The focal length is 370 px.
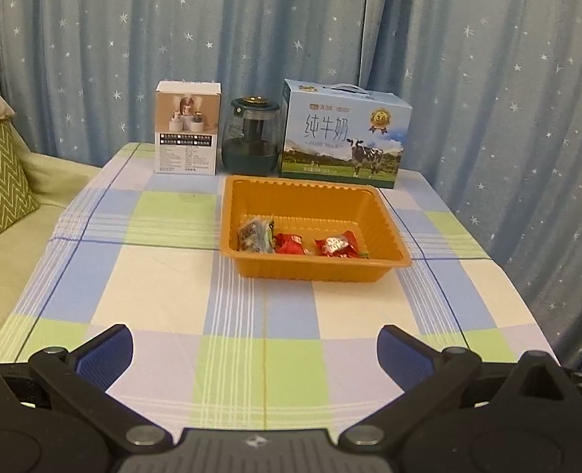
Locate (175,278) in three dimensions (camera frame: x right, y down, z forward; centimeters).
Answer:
(-16.6, 6.1, 52.0)

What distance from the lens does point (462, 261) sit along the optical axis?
26.17 inches

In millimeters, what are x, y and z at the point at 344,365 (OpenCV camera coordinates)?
(67, 158, 439)

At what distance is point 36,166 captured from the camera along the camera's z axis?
3.730 feet

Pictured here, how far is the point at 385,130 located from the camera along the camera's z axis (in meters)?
0.794

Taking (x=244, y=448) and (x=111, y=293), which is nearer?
(x=244, y=448)

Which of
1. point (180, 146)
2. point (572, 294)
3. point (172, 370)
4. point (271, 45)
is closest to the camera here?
point (172, 370)

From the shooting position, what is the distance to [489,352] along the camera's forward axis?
478 mm

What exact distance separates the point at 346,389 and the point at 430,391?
14.38 inches

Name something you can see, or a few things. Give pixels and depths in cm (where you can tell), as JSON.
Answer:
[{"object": "grey-green snack packet", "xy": [254, 234], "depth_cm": 56.5}, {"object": "dark glass jar", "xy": [251, 134]}, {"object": "blue milk carton", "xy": [345, 134], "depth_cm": 79.1}, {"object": "orange plastic tray", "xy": [385, 215], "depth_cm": 62.1}, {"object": "white product box", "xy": [188, 128], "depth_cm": 73.8}]

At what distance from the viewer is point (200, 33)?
0.950 meters

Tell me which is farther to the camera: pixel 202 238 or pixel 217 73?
pixel 217 73

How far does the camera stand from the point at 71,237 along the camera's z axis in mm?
552

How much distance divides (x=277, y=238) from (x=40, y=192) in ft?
3.604

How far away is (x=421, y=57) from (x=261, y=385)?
870mm

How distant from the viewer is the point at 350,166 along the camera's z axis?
833mm

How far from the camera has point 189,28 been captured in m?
0.948

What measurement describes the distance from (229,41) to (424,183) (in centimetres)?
67.0
